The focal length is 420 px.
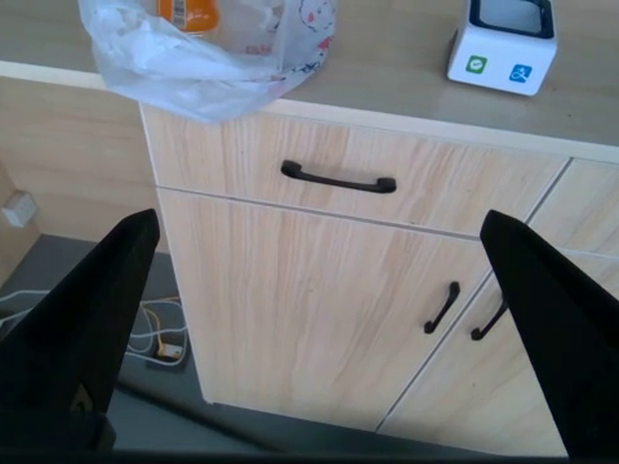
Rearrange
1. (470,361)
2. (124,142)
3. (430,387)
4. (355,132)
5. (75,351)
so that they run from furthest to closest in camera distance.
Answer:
(124,142) > (430,387) > (470,361) > (355,132) > (75,351)

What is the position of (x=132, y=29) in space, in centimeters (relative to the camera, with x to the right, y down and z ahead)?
(-14.0, -16.0, 33.5)

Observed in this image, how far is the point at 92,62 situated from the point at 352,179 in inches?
11.63

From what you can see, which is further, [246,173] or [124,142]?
[124,142]

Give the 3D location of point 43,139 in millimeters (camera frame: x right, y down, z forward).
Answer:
(-691, -239, 1089)

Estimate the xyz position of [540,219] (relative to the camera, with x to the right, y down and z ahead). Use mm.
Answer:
(255, -13, 485)

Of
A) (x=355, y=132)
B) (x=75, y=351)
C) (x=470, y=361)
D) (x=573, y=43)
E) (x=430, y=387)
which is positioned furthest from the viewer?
(x=430, y=387)

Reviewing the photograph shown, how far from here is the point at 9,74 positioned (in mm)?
425

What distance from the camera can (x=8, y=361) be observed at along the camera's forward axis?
2.83 inches

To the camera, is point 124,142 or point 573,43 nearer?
point 573,43

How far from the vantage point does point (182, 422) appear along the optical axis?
107.1cm

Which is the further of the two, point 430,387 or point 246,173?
point 430,387

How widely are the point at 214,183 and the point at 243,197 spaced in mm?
37

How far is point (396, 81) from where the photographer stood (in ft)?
1.491

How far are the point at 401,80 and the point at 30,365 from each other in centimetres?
45.0

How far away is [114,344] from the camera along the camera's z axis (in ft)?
0.309

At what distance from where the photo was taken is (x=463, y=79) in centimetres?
45.8

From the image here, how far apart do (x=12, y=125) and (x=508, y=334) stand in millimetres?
1208

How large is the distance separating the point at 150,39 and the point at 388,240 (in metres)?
0.343

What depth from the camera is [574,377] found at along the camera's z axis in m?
0.089

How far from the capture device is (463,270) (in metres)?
0.563

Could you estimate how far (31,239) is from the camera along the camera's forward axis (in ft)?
4.372

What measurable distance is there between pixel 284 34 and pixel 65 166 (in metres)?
0.960
